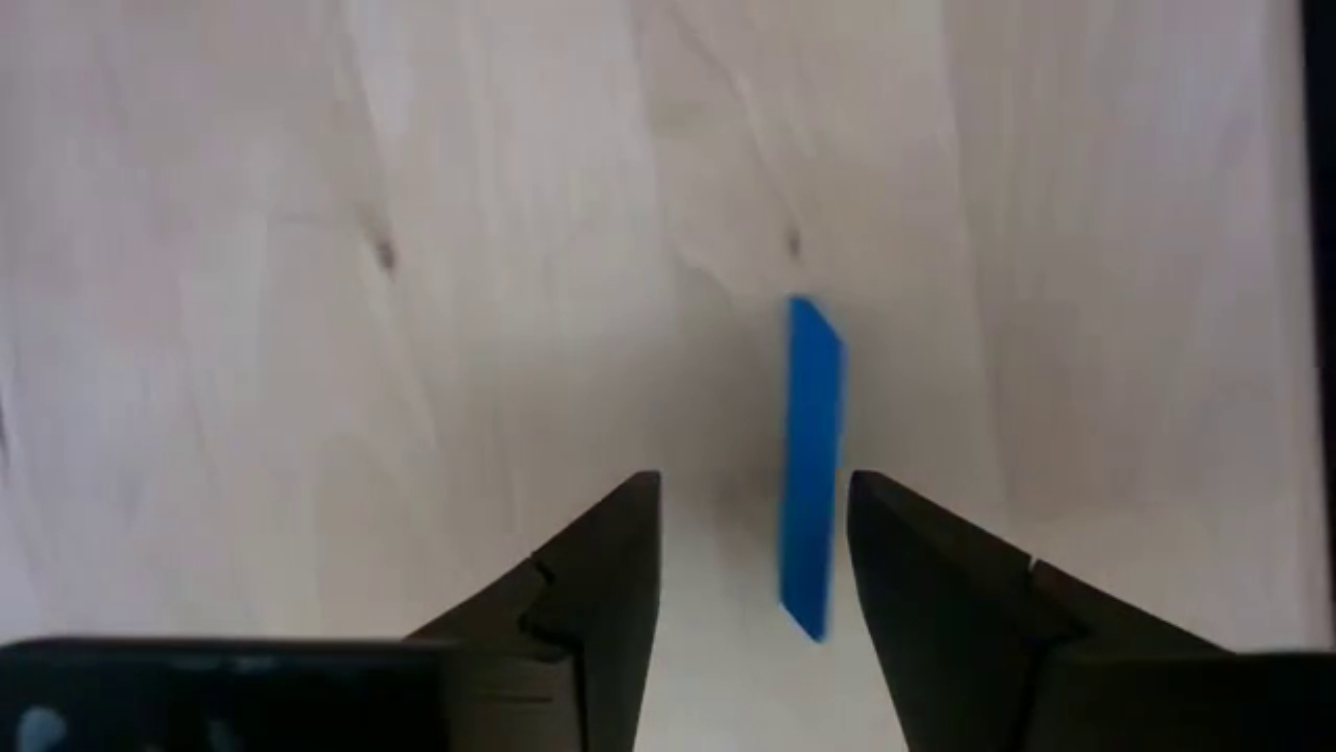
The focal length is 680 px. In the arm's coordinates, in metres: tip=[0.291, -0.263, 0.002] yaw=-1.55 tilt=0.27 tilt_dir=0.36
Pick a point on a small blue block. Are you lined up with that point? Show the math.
Small blue block: at (813, 464)
Where the gripper would land: (736, 494)
Error right in the picture ≈ 0.012 m
Error up in the picture ≈ 0.005 m
Picture right, in the arm's axes = (cos(yaw), sin(yaw)) = (cos(-1.55), sin(-1.55)) = (0.021, -1.000)
Picture up, in the arm's axes = (-sin(yaw), cos(yaw)) = (1.000, 0.021)
Move = error right × picture right + error up × picture up = 0.012 × (0.021, -1.000) + 0.005 × (1.000, 0.021) = (0.005, -0.012) m
Target = tip + move = (0.291, -0.263) + (0.005, -0.012) = (0.296, -0.275) m
Length of the move = √(0.005² + (-0.012)²) = 0.013 m
Lined up (within 0.02 m)? 0.013 < 0.02, so yes
